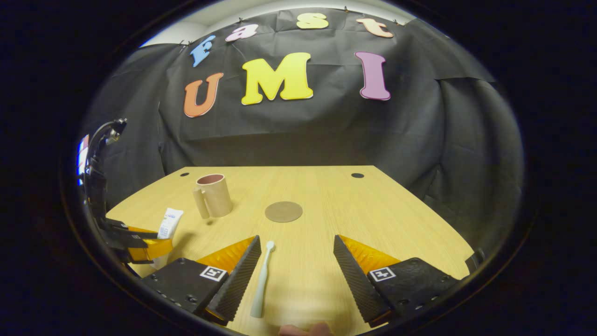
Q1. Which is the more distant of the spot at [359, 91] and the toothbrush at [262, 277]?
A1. The spot at [359, 91]

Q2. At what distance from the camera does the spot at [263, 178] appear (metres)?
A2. 0.567 m

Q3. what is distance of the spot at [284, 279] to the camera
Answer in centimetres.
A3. 16.4 cm

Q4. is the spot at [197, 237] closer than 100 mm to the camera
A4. Nope

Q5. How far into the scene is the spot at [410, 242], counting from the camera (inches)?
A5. 7.9 in

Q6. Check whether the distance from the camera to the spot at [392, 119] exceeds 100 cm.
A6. Nope

